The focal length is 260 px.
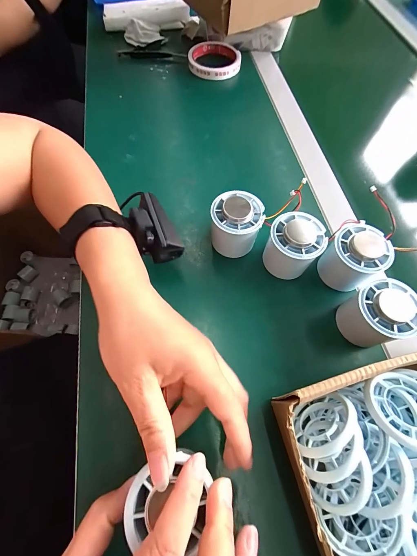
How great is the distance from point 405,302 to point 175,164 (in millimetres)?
312

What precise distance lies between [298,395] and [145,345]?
0.109 m

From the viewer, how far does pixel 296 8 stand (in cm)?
40.9

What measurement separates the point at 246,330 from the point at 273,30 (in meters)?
0.530

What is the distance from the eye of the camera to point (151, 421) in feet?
0.543

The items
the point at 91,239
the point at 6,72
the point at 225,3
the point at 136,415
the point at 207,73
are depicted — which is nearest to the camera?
the point at 136,415

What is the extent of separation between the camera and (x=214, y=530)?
0.146m

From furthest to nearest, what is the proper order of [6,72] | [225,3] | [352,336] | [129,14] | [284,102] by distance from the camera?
[6,72] → [284,102] → [129,14] → [225,3] → [352,336]

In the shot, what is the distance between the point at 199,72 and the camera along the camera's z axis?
1.475 ft

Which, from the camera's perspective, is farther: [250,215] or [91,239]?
[250,215]

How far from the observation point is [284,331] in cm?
26.7

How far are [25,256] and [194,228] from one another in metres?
1.020

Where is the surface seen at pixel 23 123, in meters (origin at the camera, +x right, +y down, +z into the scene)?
(-0.192, -0.161, 0.274)

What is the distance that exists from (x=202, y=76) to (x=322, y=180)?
0.459 meters

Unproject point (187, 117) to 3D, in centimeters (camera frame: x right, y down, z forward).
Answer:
(-3.2, -24.7, 40.5)

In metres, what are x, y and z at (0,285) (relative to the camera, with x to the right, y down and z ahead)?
(-0.750, 0.026, 0.951)

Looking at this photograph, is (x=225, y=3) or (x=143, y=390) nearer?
(x=143, y=390)

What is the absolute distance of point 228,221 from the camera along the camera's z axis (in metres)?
0.266

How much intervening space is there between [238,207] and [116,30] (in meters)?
0.493

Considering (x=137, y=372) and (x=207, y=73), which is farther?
(x=207, y=73)

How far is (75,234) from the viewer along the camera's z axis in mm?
225

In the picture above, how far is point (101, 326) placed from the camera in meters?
0.184

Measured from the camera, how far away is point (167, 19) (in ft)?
1.643
